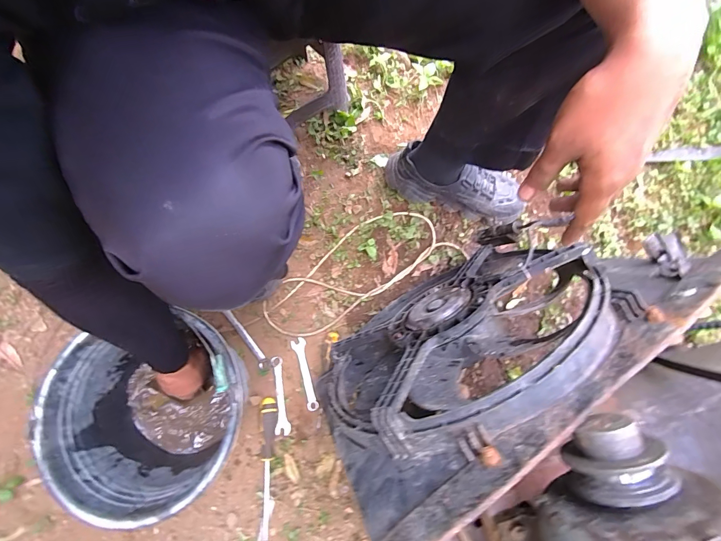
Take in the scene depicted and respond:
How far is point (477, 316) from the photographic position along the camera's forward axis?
1.435 ft

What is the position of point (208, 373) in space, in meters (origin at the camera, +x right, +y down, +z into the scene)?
(-0.278, 0.189, 0.646)

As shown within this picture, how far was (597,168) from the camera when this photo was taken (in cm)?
27.1

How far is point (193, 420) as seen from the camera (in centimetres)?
63.1

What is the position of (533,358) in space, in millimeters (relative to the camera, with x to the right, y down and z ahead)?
(351, 178, 714)

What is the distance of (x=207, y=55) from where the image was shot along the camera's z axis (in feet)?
0.835

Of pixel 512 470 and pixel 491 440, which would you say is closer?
pixel 512 470

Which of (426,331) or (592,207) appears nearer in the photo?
(592,207)

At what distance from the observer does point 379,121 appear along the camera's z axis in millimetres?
795

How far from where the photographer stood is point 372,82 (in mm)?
798

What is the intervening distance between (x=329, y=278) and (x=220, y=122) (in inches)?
20.46

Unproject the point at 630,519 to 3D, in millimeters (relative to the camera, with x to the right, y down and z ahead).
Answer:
(188, 174, 246)

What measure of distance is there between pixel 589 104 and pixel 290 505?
2.394 ft

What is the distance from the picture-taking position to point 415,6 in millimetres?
395

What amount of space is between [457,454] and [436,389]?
0.090 metres

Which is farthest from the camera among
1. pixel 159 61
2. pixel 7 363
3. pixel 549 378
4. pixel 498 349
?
pixel 7 363

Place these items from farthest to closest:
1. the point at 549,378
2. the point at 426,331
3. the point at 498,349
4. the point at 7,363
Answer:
the point at 7,363 > the point at 426,331 > the point at 498,349 > the point at 549,378

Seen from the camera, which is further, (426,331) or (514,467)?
(426,331)

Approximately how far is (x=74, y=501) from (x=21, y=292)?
45.9 centimetres

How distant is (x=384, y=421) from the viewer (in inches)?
13.85

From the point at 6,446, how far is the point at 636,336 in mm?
988

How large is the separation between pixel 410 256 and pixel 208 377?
1.501ft

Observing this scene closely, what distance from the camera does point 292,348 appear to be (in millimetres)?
707
